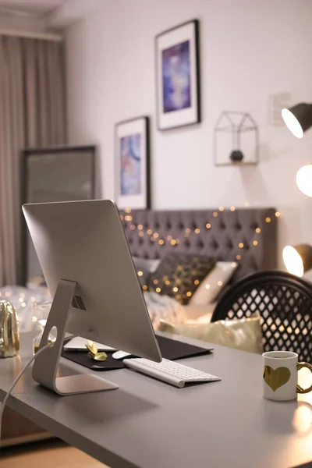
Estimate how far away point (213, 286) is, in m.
3.824
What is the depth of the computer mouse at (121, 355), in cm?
175.1
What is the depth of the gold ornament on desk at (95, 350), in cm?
173.6
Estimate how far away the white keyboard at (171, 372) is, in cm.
154.3
